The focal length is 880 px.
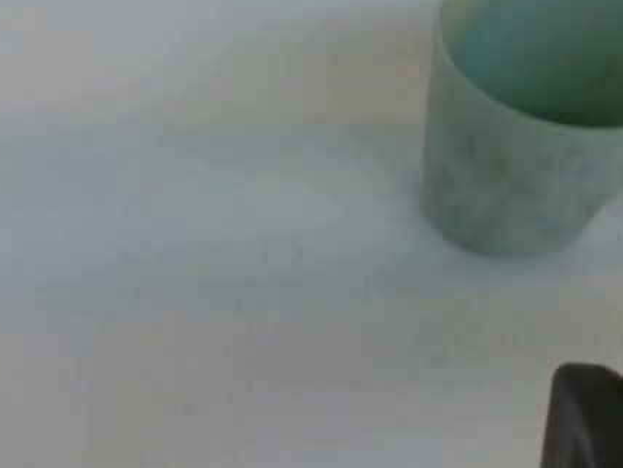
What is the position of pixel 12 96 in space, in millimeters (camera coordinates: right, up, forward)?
(-132, 60, 383)

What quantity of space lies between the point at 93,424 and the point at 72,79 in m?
0.169

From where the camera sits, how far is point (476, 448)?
0.966ft

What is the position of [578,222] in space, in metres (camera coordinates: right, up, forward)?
(0.094, 0.004, 0.315)

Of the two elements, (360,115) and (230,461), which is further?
(360,115)

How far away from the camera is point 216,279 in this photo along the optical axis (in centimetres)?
32.9

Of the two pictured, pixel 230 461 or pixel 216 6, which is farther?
pixel 216 6

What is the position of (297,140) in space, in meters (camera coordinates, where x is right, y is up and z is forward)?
(-0.006, 0.040, 0.370)

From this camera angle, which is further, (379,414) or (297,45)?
(297,45)

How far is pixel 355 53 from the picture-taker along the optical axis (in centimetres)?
40.5

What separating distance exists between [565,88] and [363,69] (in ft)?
0.353

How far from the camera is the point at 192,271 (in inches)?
13.00

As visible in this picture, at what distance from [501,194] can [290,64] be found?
14.8cm

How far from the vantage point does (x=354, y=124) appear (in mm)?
377

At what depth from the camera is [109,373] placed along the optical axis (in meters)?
0.305

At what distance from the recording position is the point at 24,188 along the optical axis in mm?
351

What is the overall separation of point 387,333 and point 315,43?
157 millimetres

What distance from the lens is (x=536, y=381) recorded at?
309 mm

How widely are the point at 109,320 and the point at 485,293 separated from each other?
0.138 m

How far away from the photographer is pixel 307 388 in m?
0.304

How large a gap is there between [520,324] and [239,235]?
10.9 cm
